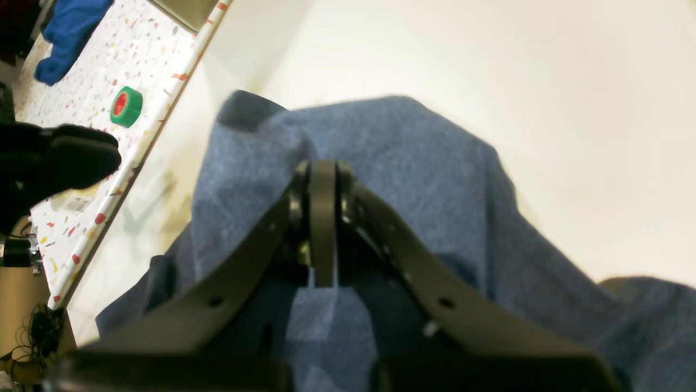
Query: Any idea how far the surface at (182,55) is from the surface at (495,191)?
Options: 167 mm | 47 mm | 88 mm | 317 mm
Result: 317 mm
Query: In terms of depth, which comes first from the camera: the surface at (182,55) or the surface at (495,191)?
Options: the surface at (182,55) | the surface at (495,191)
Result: the surface at (495,191)
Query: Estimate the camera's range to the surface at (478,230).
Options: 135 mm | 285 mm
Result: 135 mm
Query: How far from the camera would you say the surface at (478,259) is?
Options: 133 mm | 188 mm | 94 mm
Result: 133 mm
